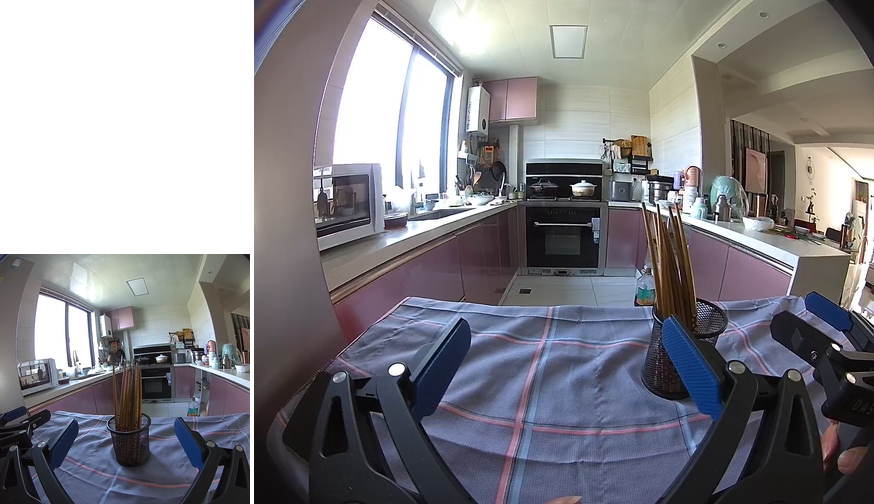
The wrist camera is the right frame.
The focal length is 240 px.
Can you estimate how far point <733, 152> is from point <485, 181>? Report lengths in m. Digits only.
3.45

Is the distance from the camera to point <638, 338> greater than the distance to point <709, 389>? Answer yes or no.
yes

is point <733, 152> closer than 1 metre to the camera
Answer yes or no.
no

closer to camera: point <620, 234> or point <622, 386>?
point <622, 386>

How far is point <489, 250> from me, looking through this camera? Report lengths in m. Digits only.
1.53

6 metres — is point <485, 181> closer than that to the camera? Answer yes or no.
yes

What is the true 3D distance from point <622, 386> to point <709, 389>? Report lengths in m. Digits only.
0.21

